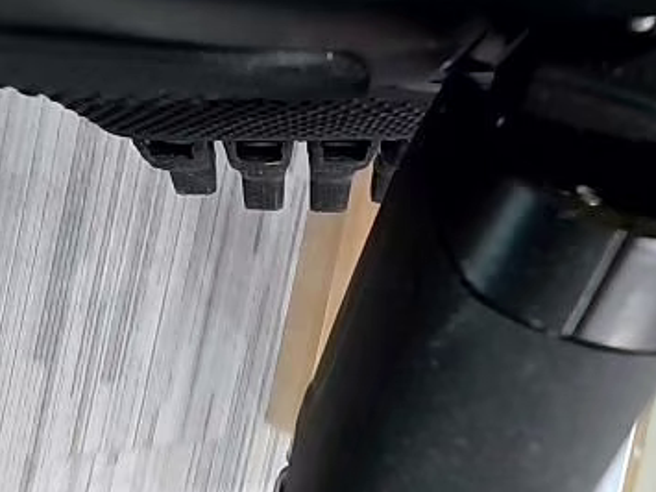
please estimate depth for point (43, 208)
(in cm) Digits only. 63.4
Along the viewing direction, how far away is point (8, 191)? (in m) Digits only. 0.603
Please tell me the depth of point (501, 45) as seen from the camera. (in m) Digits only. 0.056
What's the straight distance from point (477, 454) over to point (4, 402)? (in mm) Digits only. 725
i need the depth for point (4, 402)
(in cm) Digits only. 64.7
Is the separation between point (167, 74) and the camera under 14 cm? yes
